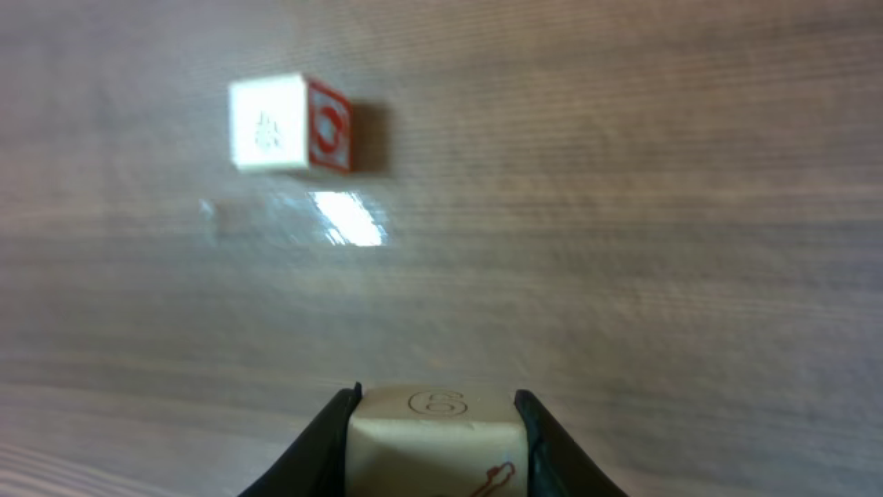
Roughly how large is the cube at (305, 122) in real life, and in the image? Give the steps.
Actual size ≈ 4.1 cm
Edges: (231, 122), (349, 122)
Size in pixels = 349 - 231 = 118 px
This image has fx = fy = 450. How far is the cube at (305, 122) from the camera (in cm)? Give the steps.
Distance from the camera = focal length × actual size / size in pixels = 450 × 4.1 / 118 = 15.6 cm
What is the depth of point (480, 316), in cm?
16.1
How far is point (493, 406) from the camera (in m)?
0.085
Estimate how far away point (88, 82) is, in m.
0.222
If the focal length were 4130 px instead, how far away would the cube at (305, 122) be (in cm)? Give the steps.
Distance from the camera = focal length × actual size / size in pixels = 4130 × 4.1 / 118 = 143.5 cm
